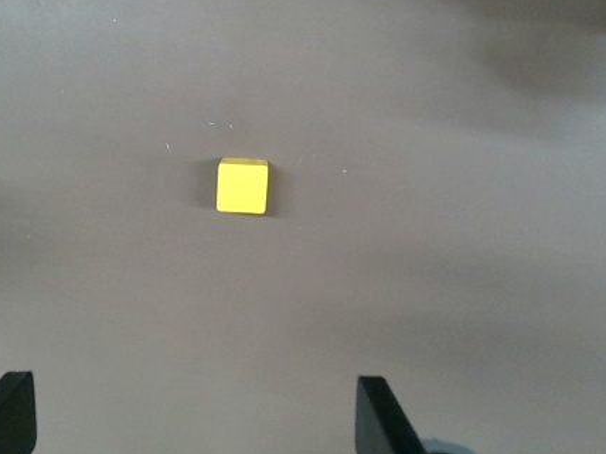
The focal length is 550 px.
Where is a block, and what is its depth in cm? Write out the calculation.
Position in the image: (242, 184)
Edge pixels: (240, 214), (244, 159)
Size in pixels = sqrt((244 - 240)^2 + (214 - 159)^2) = 55 px
Real size: about 5.6 cm
Depth = focal length * real size / size in pixels = 550 * 5.6 / 55 = 56.0 cm
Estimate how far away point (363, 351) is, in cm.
63.0
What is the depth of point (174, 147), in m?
0.599
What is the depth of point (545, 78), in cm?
56.2
